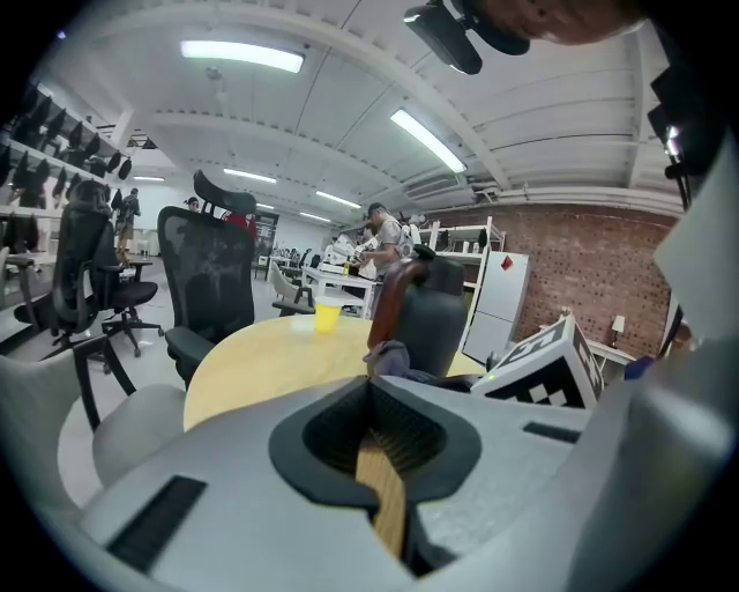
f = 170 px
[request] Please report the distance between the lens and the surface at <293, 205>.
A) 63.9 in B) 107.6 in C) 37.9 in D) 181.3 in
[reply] D
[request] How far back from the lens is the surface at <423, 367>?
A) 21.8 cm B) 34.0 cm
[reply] A
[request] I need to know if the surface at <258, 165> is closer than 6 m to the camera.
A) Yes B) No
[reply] A
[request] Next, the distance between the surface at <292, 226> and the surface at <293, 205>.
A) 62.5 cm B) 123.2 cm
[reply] A
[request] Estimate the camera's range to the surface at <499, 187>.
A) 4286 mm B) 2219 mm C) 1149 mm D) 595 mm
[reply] B
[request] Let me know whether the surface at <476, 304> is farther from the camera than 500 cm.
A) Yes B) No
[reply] B
